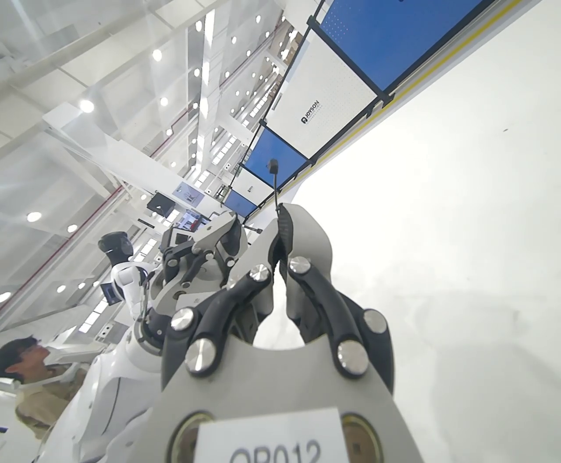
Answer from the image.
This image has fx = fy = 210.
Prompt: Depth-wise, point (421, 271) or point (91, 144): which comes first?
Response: point (421, 271)

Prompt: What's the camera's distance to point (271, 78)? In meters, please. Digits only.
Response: 6.78

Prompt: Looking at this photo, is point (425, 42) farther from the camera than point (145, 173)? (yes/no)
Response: no

